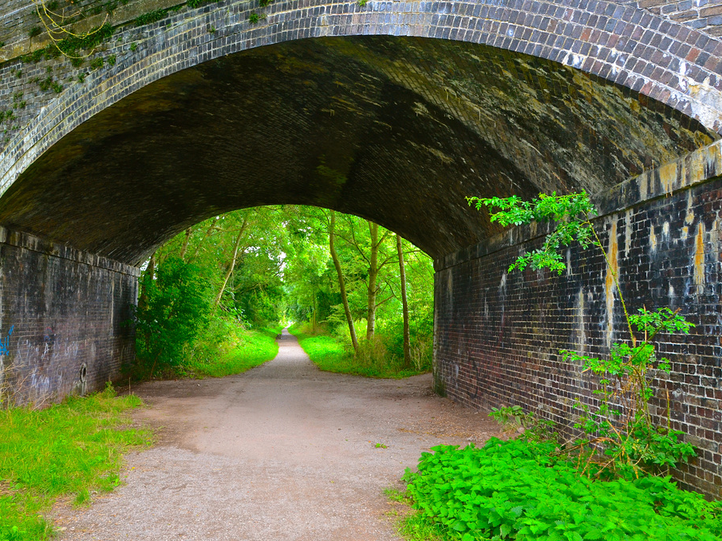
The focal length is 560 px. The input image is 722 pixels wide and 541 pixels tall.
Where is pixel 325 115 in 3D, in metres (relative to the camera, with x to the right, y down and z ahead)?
(-0.52, -2.32, 8.40)

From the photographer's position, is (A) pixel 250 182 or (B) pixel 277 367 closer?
(A) pixel 250 182

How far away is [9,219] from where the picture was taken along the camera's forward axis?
355 inches

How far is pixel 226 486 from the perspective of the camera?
553 cm

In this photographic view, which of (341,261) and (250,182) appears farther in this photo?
(341,261)

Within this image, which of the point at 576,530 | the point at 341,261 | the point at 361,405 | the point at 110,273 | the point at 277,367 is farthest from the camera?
the point at 341,261

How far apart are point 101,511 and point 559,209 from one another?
190 inches

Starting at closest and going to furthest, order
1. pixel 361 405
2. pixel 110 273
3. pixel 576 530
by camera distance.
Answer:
pixel 576 530, pixel 361 405, pixel 110 273

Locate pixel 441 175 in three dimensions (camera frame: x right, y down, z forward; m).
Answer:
(1.27, -1.50, 8.89)

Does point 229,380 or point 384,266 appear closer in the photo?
point 229,380

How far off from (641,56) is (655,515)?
3.64 metres

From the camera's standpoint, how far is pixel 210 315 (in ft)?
63.5

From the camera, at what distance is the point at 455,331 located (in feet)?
37.3

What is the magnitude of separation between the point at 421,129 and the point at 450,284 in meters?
4.94

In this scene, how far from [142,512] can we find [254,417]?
4.92m

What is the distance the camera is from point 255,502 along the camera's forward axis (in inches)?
199

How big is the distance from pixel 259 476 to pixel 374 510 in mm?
1592

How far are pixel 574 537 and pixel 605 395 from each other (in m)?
2.35

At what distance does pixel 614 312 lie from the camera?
5.75 m

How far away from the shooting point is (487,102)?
621 cm

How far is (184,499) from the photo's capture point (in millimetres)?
5128

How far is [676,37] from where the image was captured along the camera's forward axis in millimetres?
4705

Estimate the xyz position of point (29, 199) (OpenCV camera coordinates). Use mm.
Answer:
(-5340, -1143, 9066)
